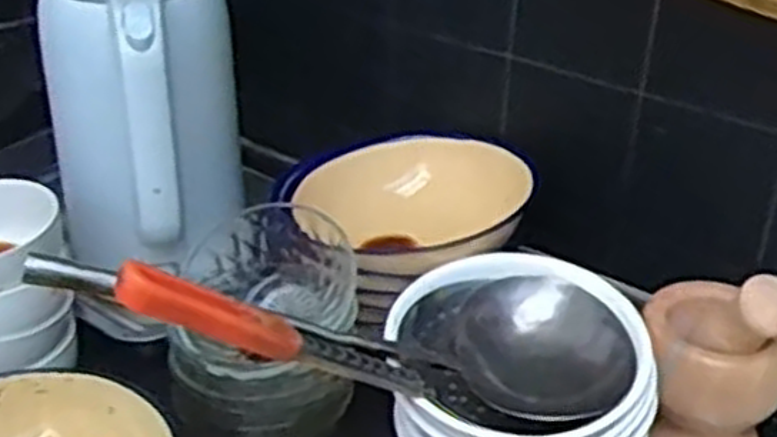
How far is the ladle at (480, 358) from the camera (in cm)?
53.6
